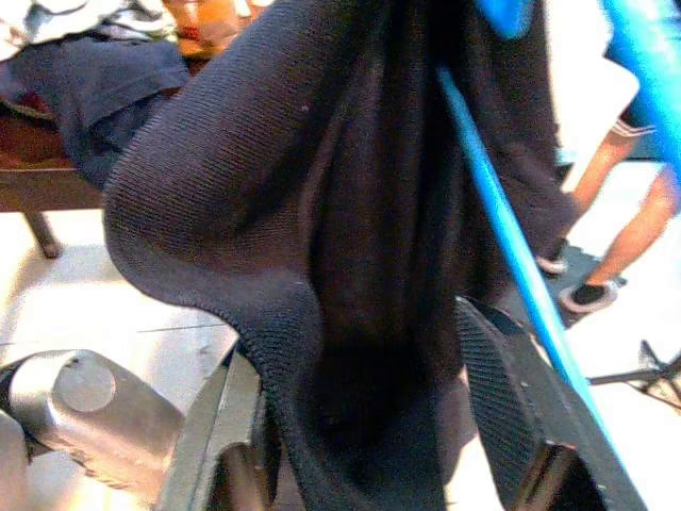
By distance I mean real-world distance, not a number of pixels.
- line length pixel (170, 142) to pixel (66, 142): 54.6 cm.
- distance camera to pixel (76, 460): 42.4 cm.
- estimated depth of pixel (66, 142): 52.1 cm.
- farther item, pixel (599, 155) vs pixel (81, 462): Pixel (599, 155).
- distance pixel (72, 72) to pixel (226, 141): 55.8 cm.
